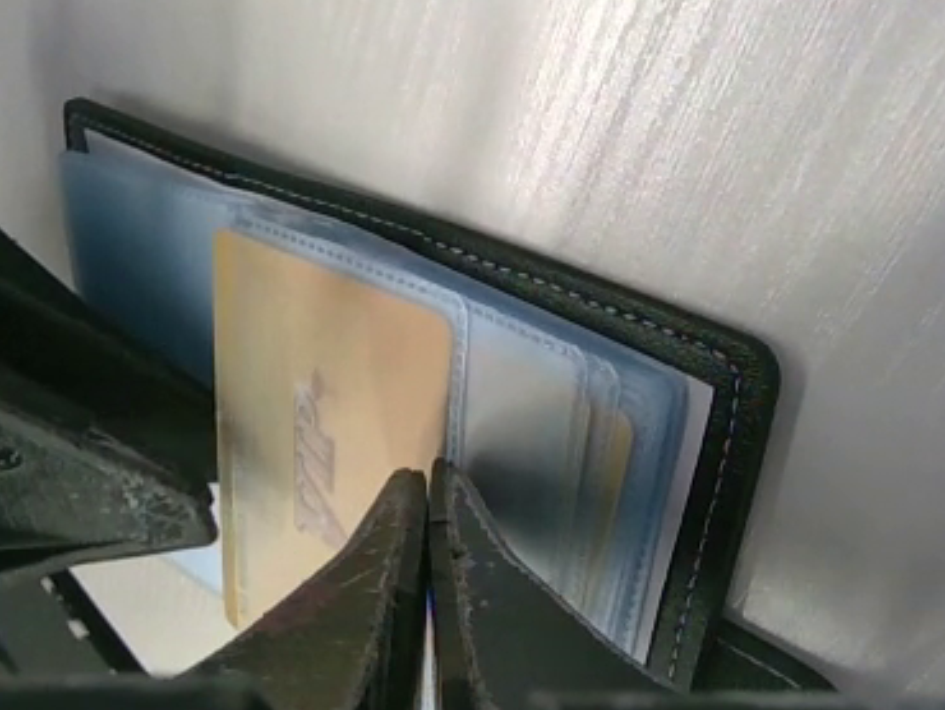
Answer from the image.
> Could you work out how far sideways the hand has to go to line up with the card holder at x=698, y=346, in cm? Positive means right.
3.3
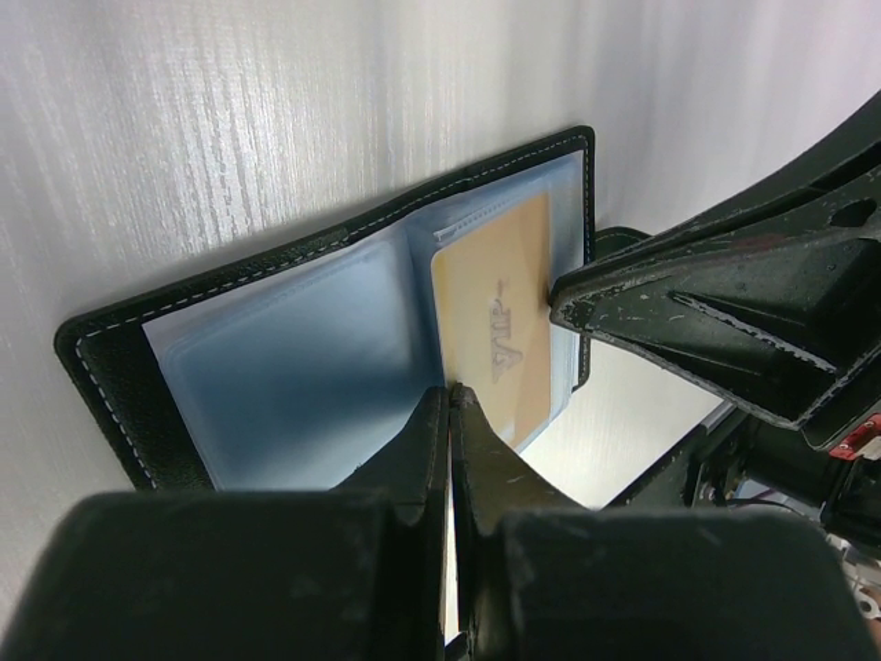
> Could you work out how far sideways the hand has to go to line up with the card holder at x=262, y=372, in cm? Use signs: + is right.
-4.1
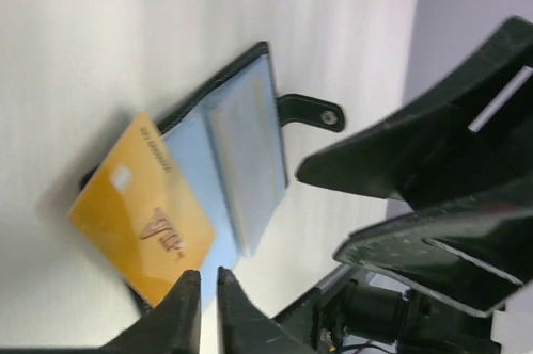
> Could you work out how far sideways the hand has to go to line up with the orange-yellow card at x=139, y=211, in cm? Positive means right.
-2.8
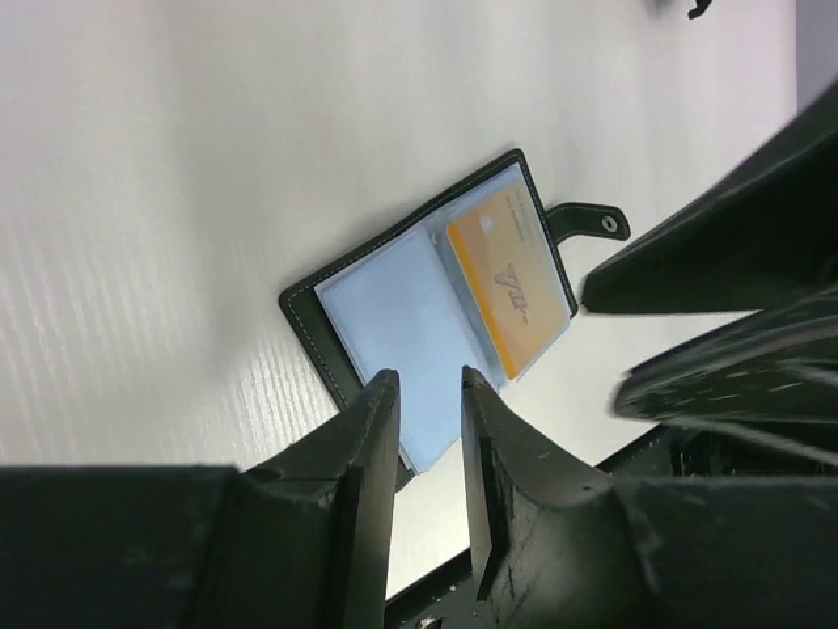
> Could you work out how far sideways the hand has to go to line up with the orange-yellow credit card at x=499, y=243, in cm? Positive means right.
3.5
